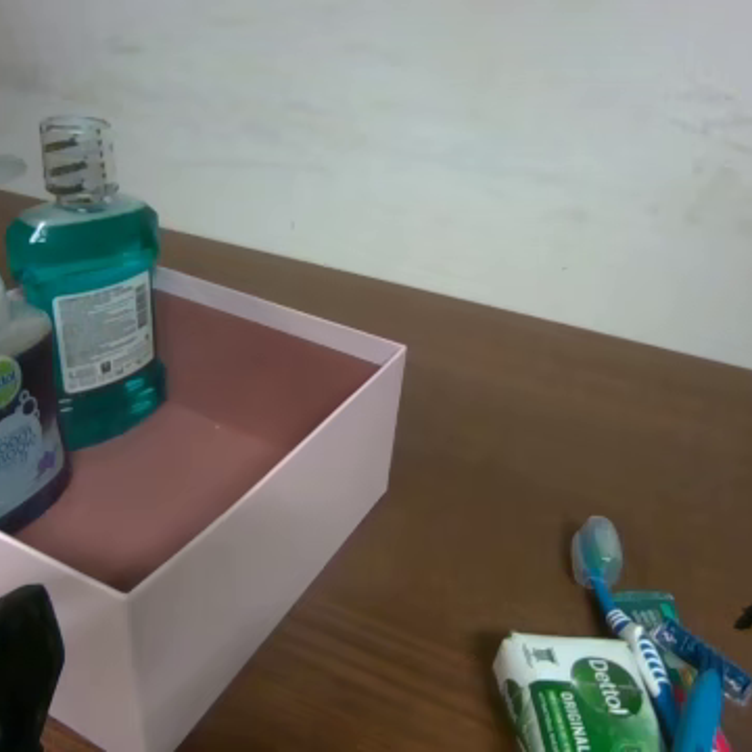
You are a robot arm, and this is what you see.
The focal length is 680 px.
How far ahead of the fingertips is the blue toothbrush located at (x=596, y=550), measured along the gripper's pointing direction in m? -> 0.193
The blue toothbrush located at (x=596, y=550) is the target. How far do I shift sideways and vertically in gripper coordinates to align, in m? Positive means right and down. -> [0.102, 0.144]
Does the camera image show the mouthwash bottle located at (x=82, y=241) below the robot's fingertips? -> No.
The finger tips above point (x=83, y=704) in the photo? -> Yes.
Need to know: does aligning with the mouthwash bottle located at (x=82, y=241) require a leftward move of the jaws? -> Yes.
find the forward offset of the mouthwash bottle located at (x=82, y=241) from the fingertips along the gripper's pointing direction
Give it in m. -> 0.249
